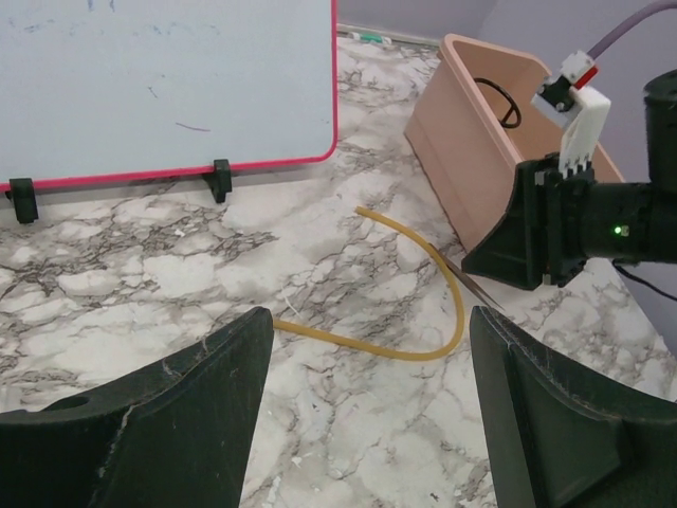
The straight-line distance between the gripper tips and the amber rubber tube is 33 centimetres.
